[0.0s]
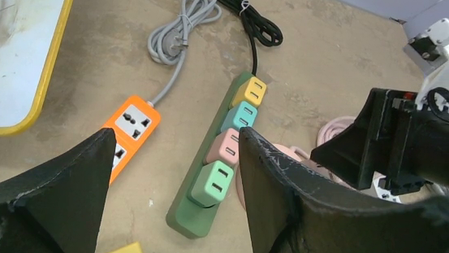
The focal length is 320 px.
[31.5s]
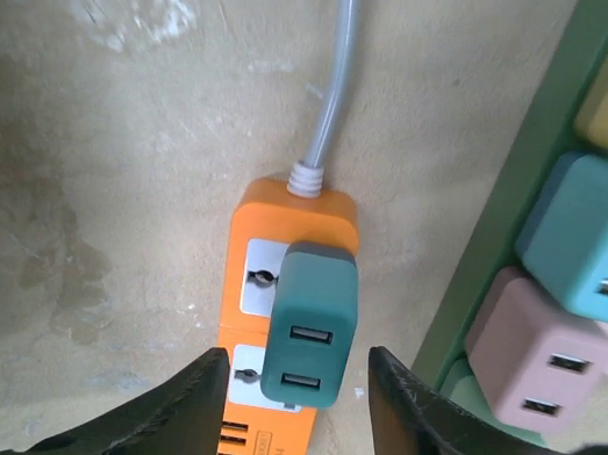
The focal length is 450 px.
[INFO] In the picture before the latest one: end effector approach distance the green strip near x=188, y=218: 42mm
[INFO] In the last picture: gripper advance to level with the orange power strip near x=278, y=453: 5mm
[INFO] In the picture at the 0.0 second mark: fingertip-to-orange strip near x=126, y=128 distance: 232mm
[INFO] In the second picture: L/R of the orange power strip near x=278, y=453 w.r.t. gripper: Left
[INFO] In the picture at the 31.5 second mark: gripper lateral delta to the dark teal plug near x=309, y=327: Right by 4mm
